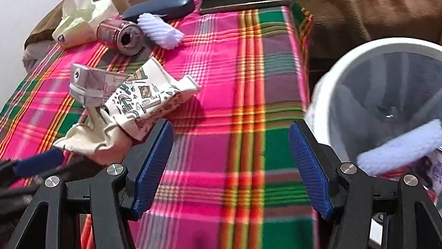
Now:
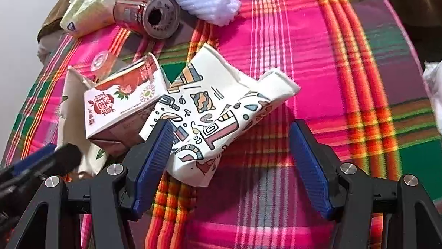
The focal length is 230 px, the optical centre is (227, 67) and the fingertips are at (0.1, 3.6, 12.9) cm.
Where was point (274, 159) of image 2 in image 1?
[182, 130]
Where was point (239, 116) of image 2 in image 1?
[162, 97]
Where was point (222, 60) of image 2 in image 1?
[161, 68]
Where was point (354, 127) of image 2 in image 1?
[237, 114]
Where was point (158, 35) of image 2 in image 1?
[126, 52]
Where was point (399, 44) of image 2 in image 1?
[287, 65]
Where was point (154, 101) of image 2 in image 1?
[116, 87]
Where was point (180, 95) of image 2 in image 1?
[132, 85]
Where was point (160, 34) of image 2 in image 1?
[128, 51]
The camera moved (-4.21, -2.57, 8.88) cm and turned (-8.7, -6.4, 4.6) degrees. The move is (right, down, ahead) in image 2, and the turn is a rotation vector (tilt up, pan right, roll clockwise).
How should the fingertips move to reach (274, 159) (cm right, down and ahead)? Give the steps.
In image 1: (182, 130)
Lens distortion: small
Without the rotation = (182, 130) rotated by (8.7, 6.4, -4.6) degrees = (213, 95)
Disparity in y = 95 - 159 = -64 px
Pixels from centre = 95 - 67 = 28 px
Depth = (focal length * move down - pixels from centre * move ahead) / disparity = (230 * (-2.57) - 28 * 8.88) / (-64) = (-591.1 - 248.64) / (-64) = -839.74 / (-64) = 13.1 cm
Right of the camera: about 2.9 cm
Down from the camera: about 5.7 cm
Offset = (right, down, depth) - fingertips = (2.9, 5.7, 13.1) - (0.1, 3.6, 12.9) = (2.8, 2.1, 0.2) cm
Would closing now pinch that exact spot? no
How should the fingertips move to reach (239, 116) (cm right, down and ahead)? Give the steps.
In image 1: (162, 97)
Lens distortion: small
Without the rotation = (162, 97) rotated by (8.7, 6.4, -4.6) degrees = (191, 66)
Disparity in y = 66 - 116 = -50 px
Pixels from centre = 66 - 67 = -1 px
Depth = (focal length * move down - pixels from centre * move ahead) / disparity = (230 * (-2.57) - (-1) * 8.88) / (-50) = (-591.1 - (-8.88)) / (-50) = -582.22 / (-50) = 11.6 cm
Right of the camera = (x - centre x) * depth / focal length = (239 - 227) * 11.6 / 230 = 0.6 cm
Down from the camera = (y - centre y) * depth / focal length = (116 - 67) * 11.6 / 230 = 2.5 cm
Offset = (right, down, depth) - fingertips = (0.6, 2.5, 11.6) - (0.1, 3.6, 12.9) = (0.5, -1.1, -1.3) cm
Would closing now pinch that exact spot? maybe
